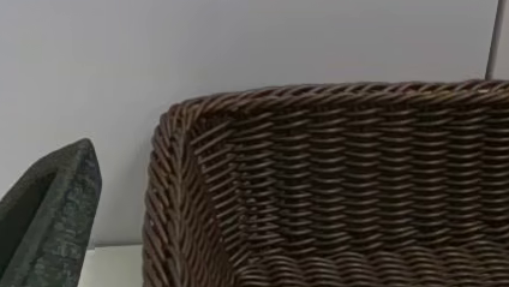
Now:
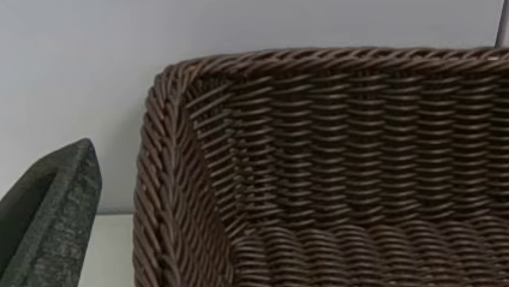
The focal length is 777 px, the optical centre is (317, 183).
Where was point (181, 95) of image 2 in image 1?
[186, 133]
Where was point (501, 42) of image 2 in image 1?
[490, 75]
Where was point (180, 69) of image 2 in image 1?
[184, 107]
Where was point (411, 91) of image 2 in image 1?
[405, 124]
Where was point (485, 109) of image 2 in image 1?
[477, 139]
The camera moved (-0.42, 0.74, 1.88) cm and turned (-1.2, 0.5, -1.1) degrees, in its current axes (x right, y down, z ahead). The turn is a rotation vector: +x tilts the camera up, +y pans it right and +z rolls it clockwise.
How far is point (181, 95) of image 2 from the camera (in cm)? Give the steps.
Match in image 1: (186, 133)
Lens distortion: small
With the camera's turn undone = (186, 133) rotated by (1.2, -0.5, 1.1) degrees = (180, 114)
Disparity in y = 114 - 95 = 19 px
Pixels from centre = 114 - 183 = -69 px
Depth = (focal length · move down - pixels from centre · move ahead) / disparity = (777 · 0.74 - (-69) · 1.88) / 19 = (574.98 - (-129.72)) / 19 = 704.7 / 19 = 37.1 cm
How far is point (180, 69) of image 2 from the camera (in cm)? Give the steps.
Match in image 1: (184, 107)
Lens distortion: small
With the camera's turn undone = (184, 107) rotated by (1.2, -0.5, 1.1) degrees = (178, 88)
Disparity in y = 88 - 69 = 19 px
Pixels from centre = 88 - 183 = -95 px
Depth = (focal length · move down - pixels from centre · move ahead) / disparity = (777 · 0.74 - (-95) · 1.88) / 19 = (574.98 - (-178.6)) / 19 = 753.58 / 19 = 39.7 cm
